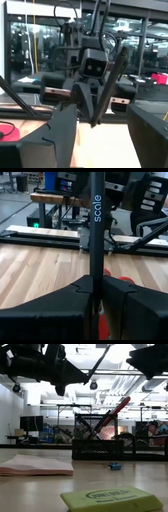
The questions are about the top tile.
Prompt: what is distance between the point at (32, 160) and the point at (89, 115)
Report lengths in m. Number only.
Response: 0.20

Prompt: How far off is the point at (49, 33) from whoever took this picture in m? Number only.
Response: 3.50

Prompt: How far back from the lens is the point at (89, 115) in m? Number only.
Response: 0.23

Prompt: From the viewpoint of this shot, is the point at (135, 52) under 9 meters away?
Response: yes

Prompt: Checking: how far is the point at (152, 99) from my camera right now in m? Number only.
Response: 3.81

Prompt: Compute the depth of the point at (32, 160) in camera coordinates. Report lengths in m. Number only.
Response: 0.04

